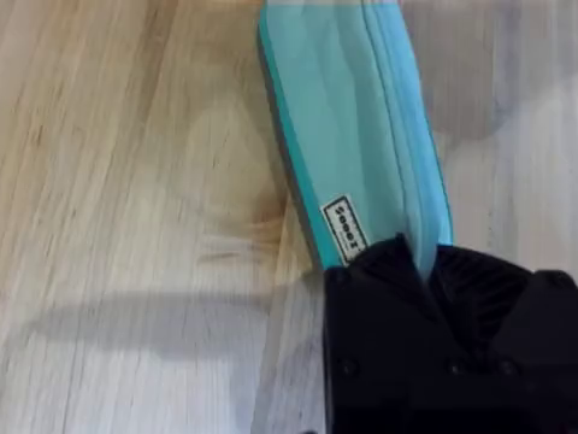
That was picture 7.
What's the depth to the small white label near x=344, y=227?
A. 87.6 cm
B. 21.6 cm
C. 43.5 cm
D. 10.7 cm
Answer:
B
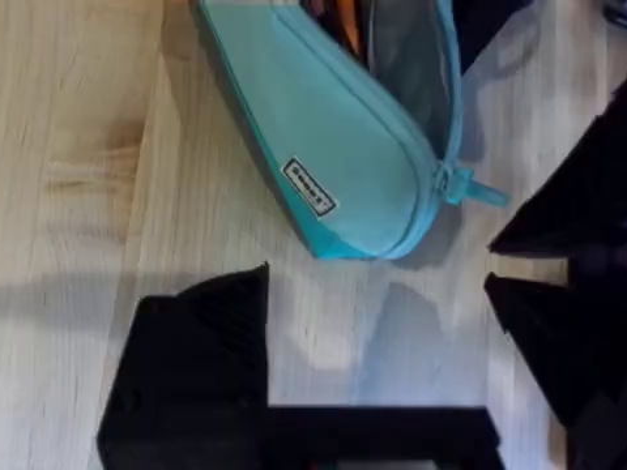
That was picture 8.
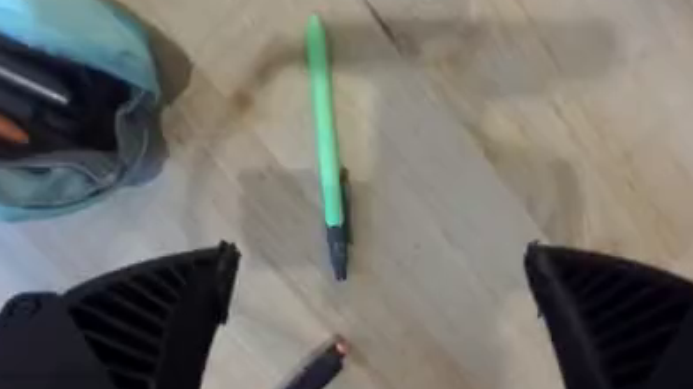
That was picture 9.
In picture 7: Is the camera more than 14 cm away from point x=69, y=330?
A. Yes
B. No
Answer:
A
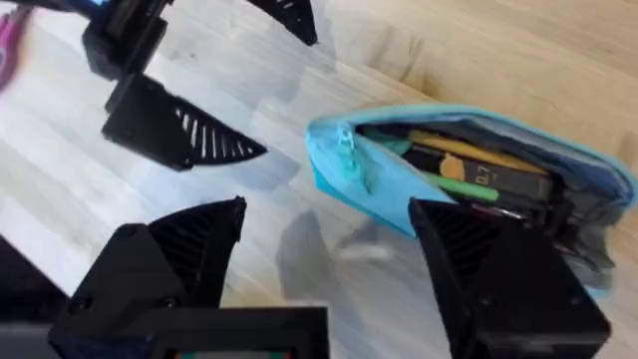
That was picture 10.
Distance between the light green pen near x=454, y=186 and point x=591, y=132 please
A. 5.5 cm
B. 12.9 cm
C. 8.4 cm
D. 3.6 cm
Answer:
B
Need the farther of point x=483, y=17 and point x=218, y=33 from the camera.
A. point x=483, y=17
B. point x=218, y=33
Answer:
B
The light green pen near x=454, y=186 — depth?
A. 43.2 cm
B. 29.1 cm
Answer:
B
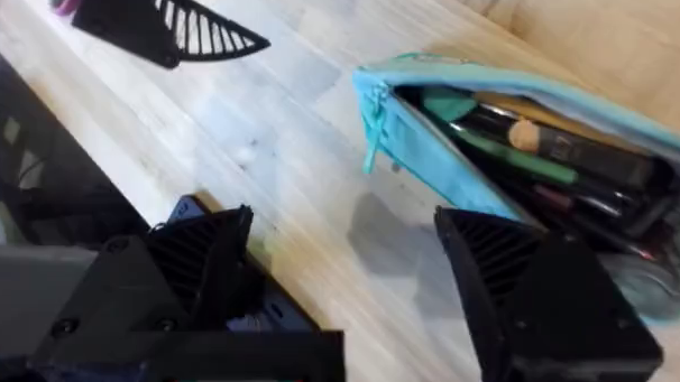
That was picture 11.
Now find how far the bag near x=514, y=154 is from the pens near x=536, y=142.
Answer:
1.5 cm
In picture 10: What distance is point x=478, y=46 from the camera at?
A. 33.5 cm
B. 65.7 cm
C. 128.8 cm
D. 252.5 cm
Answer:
A
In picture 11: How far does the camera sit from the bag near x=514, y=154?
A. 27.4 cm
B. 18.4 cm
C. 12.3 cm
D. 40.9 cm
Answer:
A
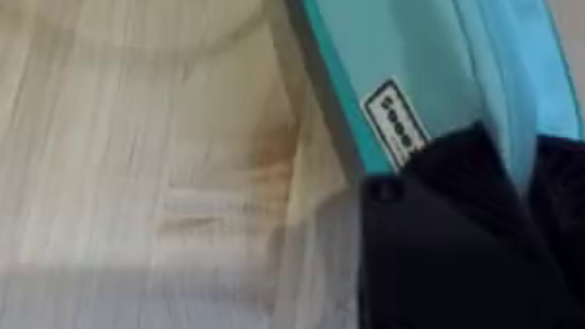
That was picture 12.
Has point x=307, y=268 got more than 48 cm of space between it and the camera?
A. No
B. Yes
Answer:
A
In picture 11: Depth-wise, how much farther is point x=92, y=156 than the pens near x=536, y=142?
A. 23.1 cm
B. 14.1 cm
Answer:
A
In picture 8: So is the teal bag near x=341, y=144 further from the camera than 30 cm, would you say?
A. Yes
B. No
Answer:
B
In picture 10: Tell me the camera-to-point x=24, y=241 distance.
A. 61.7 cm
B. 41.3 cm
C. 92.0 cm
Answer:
B
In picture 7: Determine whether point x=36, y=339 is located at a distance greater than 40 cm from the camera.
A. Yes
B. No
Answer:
B
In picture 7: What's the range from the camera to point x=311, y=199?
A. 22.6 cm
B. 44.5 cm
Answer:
A
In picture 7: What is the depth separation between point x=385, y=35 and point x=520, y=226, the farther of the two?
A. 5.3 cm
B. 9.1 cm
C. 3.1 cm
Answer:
B
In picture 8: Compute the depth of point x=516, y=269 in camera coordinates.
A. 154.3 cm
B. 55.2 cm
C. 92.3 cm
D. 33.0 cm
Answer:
D
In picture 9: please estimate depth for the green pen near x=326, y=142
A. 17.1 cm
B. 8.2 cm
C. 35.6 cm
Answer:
C
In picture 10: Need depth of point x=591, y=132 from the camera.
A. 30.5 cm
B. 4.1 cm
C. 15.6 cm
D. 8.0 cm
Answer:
A
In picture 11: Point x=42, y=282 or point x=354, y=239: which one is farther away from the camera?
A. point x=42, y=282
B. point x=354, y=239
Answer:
B
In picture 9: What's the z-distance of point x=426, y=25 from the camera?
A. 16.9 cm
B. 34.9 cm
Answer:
B
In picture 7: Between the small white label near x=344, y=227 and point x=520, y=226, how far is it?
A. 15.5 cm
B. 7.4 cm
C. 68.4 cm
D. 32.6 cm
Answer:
A
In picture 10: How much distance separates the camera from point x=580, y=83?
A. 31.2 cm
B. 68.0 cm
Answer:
A
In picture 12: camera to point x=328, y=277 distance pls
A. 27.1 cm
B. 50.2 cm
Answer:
A
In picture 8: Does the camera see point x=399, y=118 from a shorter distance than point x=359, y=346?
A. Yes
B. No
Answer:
A
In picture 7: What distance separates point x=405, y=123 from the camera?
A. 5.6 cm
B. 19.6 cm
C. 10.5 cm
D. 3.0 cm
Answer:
B
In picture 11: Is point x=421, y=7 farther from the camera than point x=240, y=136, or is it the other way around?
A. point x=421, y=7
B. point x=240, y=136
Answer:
B
